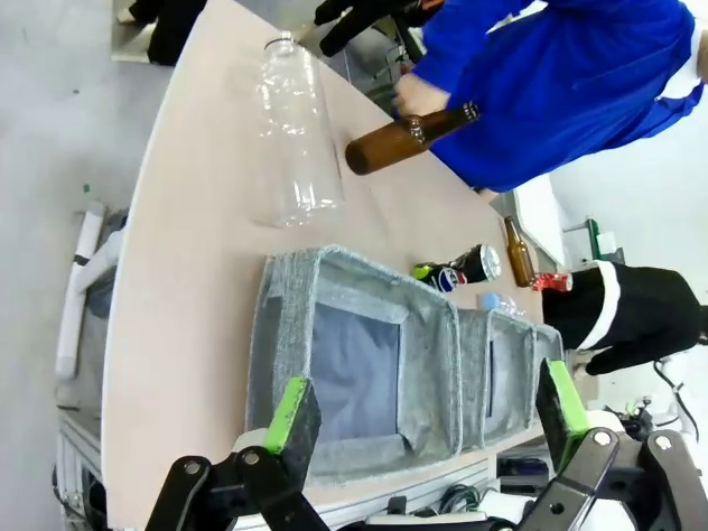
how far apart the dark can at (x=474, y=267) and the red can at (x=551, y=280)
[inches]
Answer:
26.3 inches
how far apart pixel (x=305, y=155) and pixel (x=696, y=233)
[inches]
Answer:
125.1 inches
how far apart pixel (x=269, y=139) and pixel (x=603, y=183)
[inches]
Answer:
103.9 inches
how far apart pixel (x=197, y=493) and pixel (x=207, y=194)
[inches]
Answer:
13.4 inches
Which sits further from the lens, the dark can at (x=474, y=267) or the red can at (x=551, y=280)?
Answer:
the red can
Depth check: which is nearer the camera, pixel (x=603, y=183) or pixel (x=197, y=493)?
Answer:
pixel (x=197, y=493)
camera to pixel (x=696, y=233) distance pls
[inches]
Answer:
88.3 inches
